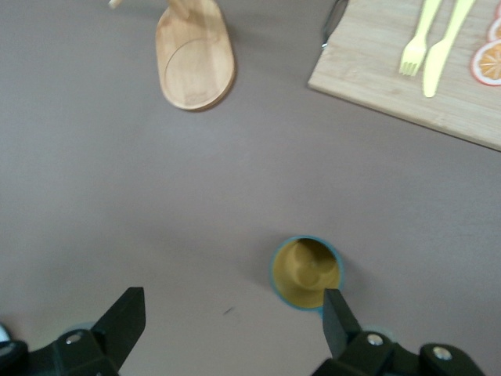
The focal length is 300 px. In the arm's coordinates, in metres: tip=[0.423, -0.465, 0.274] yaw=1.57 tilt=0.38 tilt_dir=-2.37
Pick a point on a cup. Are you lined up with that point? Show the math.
Cup: at (307, 266)
Spot straight below the gripper: (299, 268)
Error right in the picture ≈ 0.011 m
Error up in the picture ≈ 0.002 m
Picture right, in the arm's axes = (cos(yaw), sin(yaw)) = (cos(1.57), sin(1.57)) = (0.001, 1.000)
Picture up, in the arm's axes = (-sin(yaw), cos(yaw)) = (-1.000, 0.001)
Move = error right * picture right + error up * picture up = 0.011 * (0.001, 1.000) + 0.002 * (-1.000, 0.001) = (-0.002, 0.011) m
Goal = tip + move = (0.423, -0.465) + (-0.002, 0.011) = (0.421, -0.454) m
Length of the move = sqrt((-0.002)^2 + 0.011^2) = 0.011 m
Lined up (within 0.02 m)? 0.011 < 0.02, so yes
